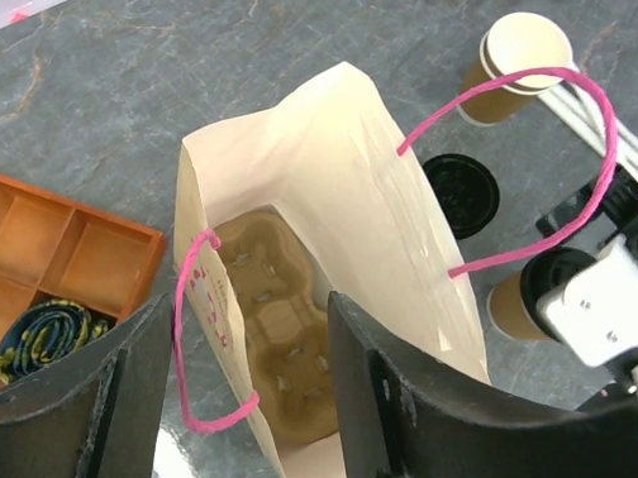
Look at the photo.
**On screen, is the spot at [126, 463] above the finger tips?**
nope

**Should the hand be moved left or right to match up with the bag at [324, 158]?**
right

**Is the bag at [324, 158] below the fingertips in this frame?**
nope

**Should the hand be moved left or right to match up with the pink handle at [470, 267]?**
right

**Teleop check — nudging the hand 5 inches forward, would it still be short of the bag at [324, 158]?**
yep

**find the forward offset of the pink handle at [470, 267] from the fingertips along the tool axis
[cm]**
around 7.7 centimeters

